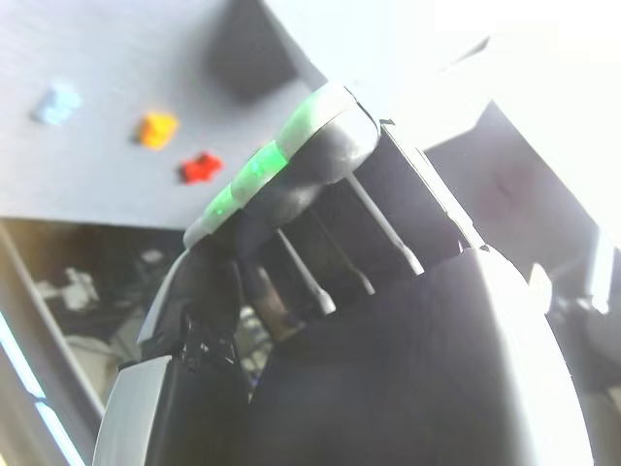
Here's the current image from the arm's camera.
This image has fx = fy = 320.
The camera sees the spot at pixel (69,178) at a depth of 347 mm.
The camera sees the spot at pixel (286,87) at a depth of 440 mm.
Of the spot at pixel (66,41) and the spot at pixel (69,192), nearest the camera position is the spot at pixel (66,41).
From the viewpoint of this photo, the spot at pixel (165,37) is 276 mm away.
